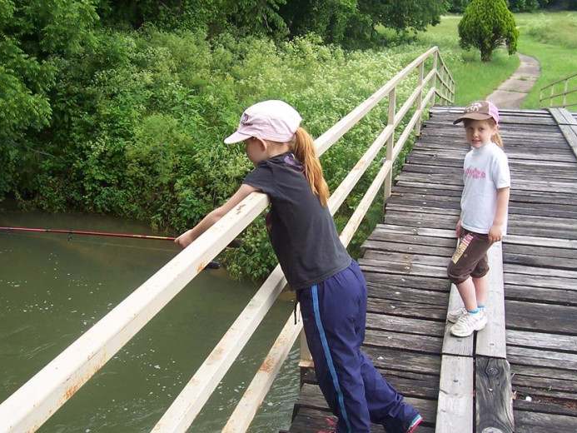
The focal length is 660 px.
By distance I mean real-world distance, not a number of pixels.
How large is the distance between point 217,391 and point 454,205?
332 centimetres

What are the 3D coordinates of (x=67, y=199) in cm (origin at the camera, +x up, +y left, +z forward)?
(32, 419, 1265)

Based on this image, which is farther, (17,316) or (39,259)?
(39,259)

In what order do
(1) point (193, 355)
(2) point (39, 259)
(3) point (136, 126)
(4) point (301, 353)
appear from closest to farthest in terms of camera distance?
1. (4) point (301, 353)
2. (1) point (193, 355)
3. (2) point (39, 259)
4. (3) point (136, 126)

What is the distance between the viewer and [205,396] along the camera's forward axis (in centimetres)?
190

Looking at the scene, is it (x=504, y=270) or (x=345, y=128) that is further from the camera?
(x=504, y=270)

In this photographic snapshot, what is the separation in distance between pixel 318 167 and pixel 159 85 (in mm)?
11705

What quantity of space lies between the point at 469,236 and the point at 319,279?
1351 mm

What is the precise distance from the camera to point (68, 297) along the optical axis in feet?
30.3

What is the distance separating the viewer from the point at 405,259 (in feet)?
15.3

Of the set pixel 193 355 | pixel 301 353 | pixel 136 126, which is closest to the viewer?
pixel 301 353

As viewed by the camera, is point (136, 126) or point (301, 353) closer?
point (301, 353)

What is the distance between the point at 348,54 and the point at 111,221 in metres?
9.46

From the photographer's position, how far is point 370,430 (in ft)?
9.21

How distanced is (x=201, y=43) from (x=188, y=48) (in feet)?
3.54

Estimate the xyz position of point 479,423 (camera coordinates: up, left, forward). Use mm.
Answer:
(-850, -784, 2727)

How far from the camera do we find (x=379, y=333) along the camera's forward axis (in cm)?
359

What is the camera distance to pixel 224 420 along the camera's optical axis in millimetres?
6727

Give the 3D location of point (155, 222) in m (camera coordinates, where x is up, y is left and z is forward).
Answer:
(-0.11, 2.31, 11.56)

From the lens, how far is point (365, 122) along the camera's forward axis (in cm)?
1016

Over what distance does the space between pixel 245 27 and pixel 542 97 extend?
27.8 ft

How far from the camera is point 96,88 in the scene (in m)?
13.0

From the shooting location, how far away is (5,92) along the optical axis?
34.4 feet
